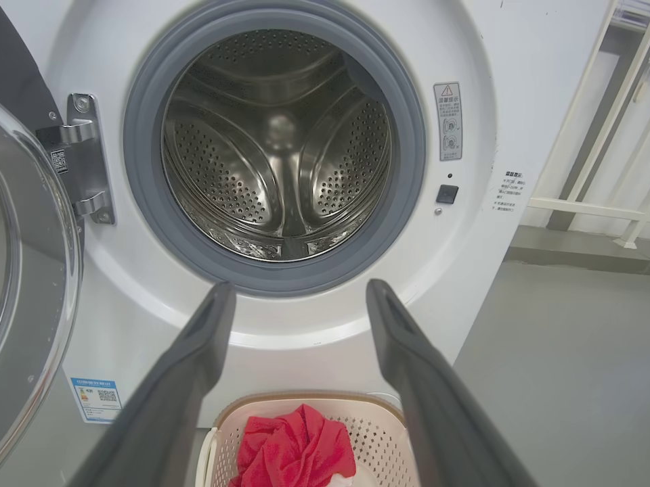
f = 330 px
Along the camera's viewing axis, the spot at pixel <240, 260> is 43 cm out.
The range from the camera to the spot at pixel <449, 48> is 31 cm.
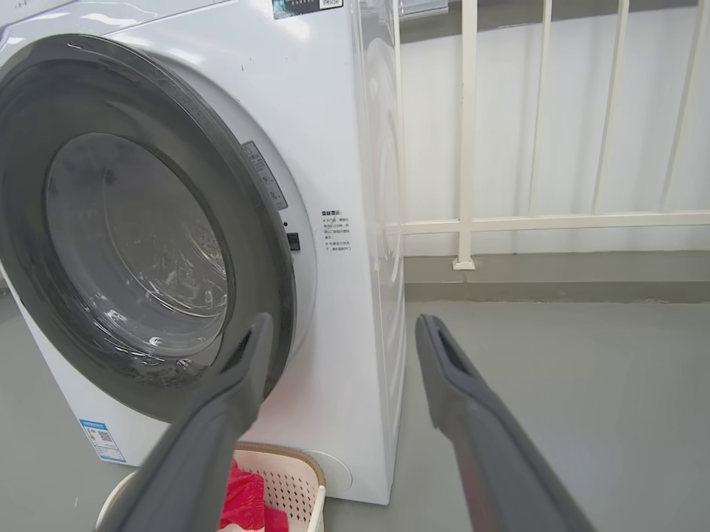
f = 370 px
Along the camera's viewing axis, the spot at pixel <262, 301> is 40 cm out.
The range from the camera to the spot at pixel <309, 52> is 33 cm.
